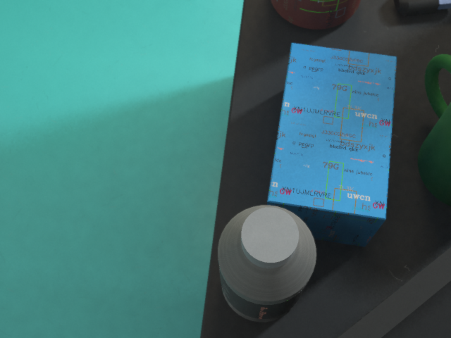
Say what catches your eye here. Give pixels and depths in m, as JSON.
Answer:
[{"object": "bottle", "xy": [265, 262], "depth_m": 0.301}]

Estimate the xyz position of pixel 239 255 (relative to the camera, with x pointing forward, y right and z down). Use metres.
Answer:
(0.322, 0.008, 0.048)

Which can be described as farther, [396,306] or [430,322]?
[430,322]

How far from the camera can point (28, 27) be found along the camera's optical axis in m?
1.350

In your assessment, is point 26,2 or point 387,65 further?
point 26,2

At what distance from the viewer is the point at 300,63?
0.406 meters

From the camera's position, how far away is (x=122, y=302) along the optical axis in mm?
1106

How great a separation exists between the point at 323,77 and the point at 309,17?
94 mm

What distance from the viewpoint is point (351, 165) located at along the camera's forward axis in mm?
376

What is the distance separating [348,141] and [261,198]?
8.6 centimetres

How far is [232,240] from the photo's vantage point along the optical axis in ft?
1.081

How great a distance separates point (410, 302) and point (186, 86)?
3.407 feet

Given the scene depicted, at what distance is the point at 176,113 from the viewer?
4.125ft

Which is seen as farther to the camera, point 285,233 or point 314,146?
point 314,146

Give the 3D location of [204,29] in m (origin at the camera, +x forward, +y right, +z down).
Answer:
(1.339, -0.047, -0.317)

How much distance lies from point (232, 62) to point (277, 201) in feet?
3.182

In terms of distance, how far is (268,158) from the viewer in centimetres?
45.0

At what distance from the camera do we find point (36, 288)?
44.05 inches
